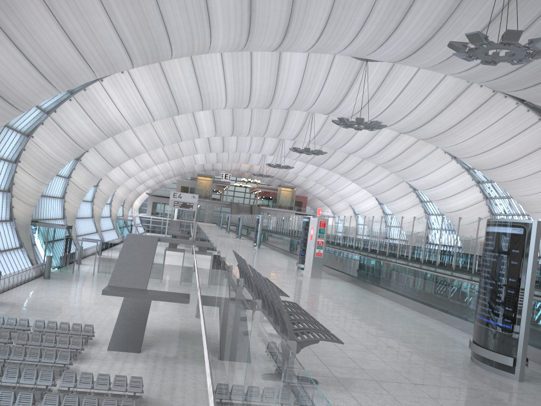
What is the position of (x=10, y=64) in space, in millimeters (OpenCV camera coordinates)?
(-11674, -6192, 25920)

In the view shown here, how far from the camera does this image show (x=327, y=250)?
821 inches

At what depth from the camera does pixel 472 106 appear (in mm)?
45399

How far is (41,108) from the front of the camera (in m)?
39.7

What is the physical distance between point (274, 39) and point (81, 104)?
18350 mm

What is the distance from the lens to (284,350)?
196cm

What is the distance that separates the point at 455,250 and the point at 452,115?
116ft

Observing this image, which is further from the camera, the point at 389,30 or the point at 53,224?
the point at 53,224

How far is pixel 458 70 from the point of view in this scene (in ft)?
112

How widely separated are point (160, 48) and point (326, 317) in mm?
22895

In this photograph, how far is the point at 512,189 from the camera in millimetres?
53052

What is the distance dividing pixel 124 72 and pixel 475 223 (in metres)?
33.2

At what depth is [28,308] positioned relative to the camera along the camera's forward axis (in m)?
32.3

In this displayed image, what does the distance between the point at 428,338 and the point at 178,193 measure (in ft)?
81.1

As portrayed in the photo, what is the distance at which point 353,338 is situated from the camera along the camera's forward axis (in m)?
8.04

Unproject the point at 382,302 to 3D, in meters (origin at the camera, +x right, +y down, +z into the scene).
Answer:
(2.56, 2.27, 12.99)

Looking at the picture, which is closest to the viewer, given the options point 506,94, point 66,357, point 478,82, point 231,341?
point 231,341

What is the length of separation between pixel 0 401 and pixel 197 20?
1886 centimetres

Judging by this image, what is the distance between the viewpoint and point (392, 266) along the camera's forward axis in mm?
14126

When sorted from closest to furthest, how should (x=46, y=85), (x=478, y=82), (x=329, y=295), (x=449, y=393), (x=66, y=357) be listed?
(x=449, y=393) → (x=329, y=295) → (x=66, y=357) → (x=46, y=85) → (x=478, y=82)

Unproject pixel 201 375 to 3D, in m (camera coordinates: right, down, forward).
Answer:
(-2.79, 7.00, 22.99)

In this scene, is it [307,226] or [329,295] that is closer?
[329,295]

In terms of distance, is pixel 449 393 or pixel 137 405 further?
pixel 137 405
